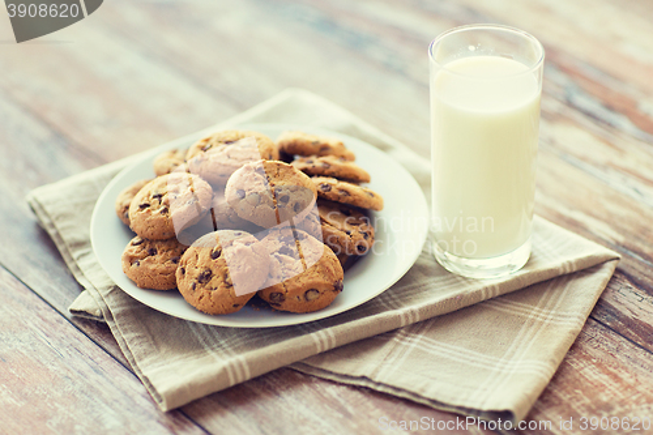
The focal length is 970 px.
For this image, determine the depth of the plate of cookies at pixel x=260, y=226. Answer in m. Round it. About 0.56 metres from the camera.
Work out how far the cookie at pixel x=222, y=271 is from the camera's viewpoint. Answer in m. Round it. Roughly 0.54 metres from the viewpoint.
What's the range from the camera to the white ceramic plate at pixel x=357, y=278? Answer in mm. The white ceramic plate at pixel x=357, y=278 sits about 574 millimetres away.
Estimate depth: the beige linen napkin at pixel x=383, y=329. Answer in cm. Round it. About 56 centimetres.
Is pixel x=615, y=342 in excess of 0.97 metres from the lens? No.
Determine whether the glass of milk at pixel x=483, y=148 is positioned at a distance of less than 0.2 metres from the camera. No.
